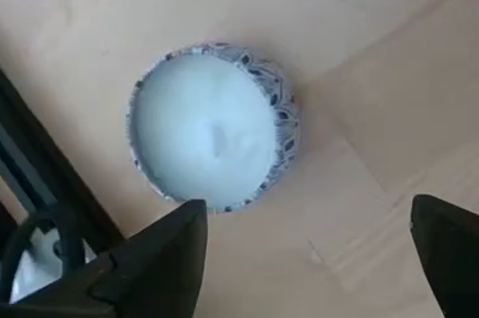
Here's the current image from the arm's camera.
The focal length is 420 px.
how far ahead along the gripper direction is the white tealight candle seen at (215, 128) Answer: 4.1 centimetres
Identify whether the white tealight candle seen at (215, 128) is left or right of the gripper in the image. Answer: left
